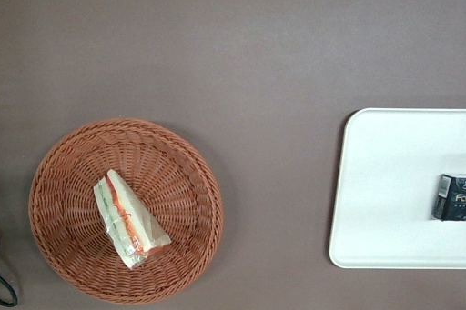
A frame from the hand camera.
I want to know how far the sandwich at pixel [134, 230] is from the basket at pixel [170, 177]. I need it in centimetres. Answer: roughly 11.5 centimetres
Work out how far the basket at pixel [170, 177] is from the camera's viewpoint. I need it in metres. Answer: roughly 0.551 metres
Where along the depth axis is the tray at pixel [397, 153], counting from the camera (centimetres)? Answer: roughly 55.1 centimetres
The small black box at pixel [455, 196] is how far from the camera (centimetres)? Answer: roughly 54.4 centimetres
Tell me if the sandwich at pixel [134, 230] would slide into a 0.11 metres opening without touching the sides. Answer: yes
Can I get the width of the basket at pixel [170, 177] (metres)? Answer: roughly 0.288 metres
